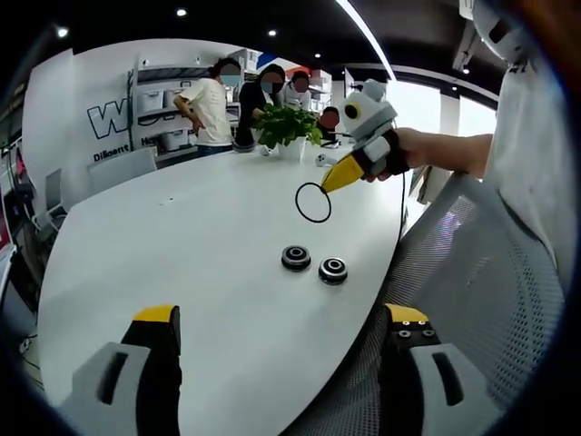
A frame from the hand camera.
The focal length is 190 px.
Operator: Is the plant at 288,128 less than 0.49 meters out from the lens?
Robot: no
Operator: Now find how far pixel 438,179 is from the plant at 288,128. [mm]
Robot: Roughly 804 millimeters in a straight line.
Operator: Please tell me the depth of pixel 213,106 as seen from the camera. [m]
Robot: Approximately 1.155 meters.
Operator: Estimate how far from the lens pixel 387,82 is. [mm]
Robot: Close to 3850 millimeters.
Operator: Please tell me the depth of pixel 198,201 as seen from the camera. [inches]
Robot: Its depth is about 19.9 inches.
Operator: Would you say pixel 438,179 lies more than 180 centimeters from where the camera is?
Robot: no
